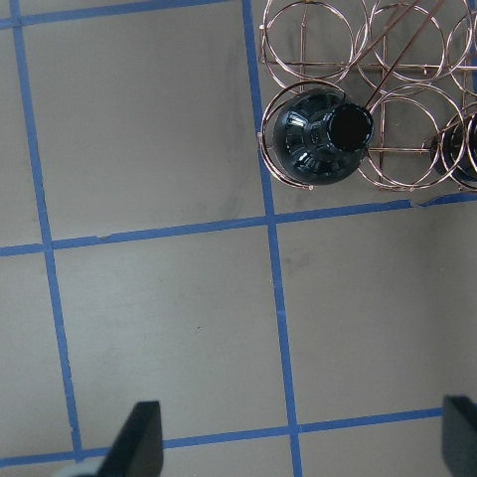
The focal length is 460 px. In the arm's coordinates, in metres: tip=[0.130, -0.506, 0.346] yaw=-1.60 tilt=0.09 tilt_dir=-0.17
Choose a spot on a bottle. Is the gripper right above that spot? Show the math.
Bottle: pixel (323, 131)
Spot straight below the gripper: (272, 284)
Offset right in the image ≈ 0.027 m
Offset up in the image ≈ 0.121 m
Image right, in the arm's axes = (cos(yaw), sin(yaw)) = (cos(-1.60), sin(-1.60)) = (-0.029, -1.000)
Image up, in the arm's axes = (-sin(yaw), cos(yaw)) = (1.000, -0.029)
Move = offset right · image right + offset up · image up = 0.027 · (-0.029, -1.000) + 0.121 · (1.000, -0.029) = (0.120, -0.031) m
Target = tip + move = (0.130, -0.506) + (0.120, -0.031) = (0.250, -0.537) m
Distance to move = √(0.120² + (-0.031)²) = 0.124 m
Lined up (within 0.02 m)? 0.124 ≥ 0.02, so no
